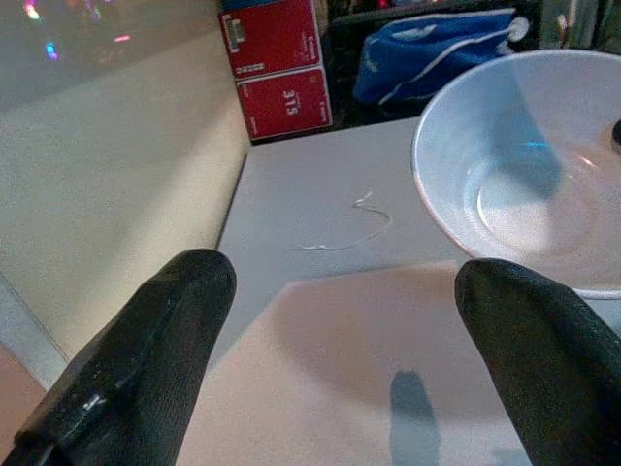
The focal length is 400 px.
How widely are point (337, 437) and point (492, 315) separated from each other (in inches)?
6.89

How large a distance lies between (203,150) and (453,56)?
1.573ft

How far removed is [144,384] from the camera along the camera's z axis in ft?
0.199

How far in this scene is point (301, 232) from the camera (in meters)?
0.418

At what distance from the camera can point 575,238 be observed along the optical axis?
0.246m

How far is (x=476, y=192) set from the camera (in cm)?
27.4

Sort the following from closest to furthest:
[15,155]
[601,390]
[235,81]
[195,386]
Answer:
[601,390]
[195,386]
[15,155]
[235,81]

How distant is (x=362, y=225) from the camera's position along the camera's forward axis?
0.403 meters

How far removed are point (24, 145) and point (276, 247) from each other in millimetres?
244

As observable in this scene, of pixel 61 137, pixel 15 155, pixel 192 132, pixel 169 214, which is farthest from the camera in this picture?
pixel 192 132

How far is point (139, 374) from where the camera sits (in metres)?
0.060

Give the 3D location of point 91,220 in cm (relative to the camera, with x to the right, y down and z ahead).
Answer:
(-13.2, -0.7, 23.4)

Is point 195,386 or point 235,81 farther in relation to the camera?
point 235,81

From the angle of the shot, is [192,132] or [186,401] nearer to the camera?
[186,401]

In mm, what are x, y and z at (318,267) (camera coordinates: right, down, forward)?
(4, 32, 363)

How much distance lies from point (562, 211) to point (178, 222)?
0.301 meters

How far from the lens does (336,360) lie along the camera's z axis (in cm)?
27.4

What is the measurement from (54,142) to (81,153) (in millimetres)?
22

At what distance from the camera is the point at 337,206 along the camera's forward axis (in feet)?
1.464

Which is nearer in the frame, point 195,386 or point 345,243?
point 195,386

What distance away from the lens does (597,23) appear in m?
0.781

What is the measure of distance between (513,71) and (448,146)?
0.066 m

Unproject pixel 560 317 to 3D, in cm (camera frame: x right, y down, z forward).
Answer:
(4.3, 1.5, 6.9)
